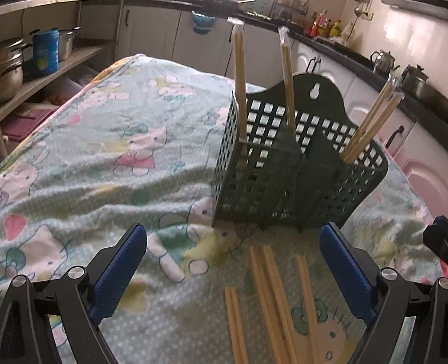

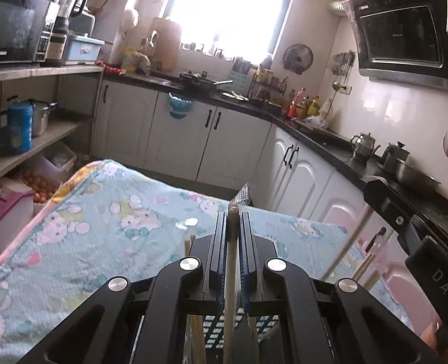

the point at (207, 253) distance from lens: 0.095 meters.
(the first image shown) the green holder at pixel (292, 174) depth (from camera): 0.202 meters.
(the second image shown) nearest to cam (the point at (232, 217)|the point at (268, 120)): The point at (232, 217).
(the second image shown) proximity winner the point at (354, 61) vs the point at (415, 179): The point at (415, 179).
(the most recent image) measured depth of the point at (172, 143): 1.563 meters.
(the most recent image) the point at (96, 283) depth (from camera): 0.274 meters.
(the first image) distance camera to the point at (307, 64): 1.175 meters.
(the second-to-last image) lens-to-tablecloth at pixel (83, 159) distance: 0.252 meters.
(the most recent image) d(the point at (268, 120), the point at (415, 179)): 1.078 meters.
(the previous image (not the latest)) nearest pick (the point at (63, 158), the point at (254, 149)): The point at (254, 149).
